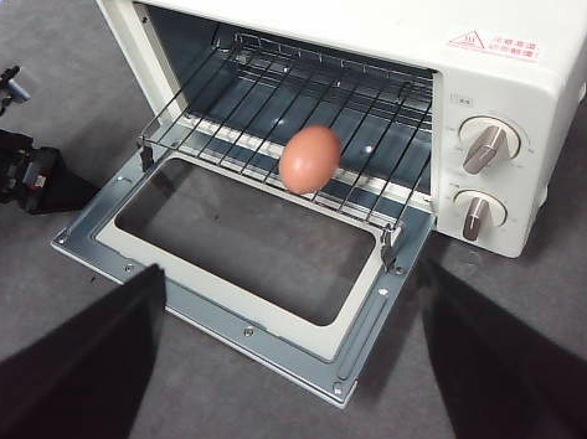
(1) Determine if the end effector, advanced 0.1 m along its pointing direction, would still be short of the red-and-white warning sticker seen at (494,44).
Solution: Yes
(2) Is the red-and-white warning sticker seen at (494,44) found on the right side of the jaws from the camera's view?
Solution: Yes
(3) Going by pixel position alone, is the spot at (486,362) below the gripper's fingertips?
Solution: Yes
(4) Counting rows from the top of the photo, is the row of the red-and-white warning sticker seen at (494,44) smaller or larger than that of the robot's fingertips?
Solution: Smaller
